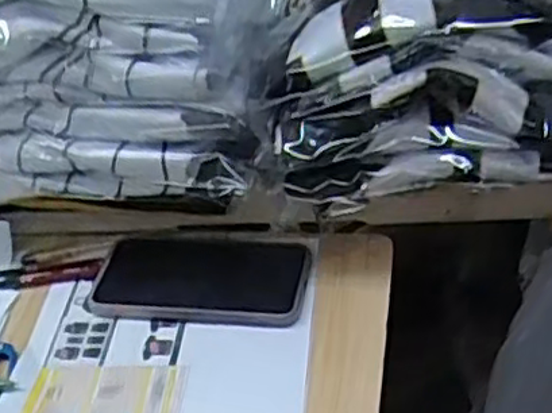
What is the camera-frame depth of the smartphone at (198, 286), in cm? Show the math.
Opposite edges: (99, 274), (305, 286)
Real size across the view ≈ 16.6 cm
Size in pixels = √((305 - 99)² + (286 - 274)²) = 206 px
Focal length ≈ 800 px
Distance from the camera = focal length × real size / size in pixels = 800 × 16.6 / 206 = 64.5 cm
